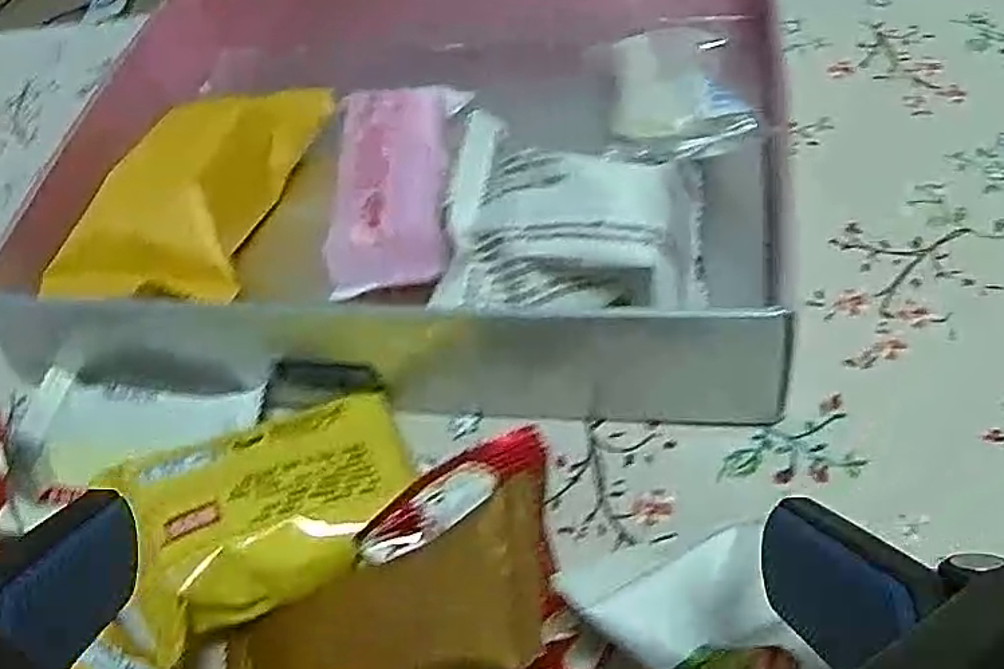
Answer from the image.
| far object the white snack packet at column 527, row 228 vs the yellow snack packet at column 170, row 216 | the yellow snack packet |
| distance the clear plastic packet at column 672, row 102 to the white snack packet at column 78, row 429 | 20.8 cm |
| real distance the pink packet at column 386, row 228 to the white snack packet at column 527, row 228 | 5.3 cm |
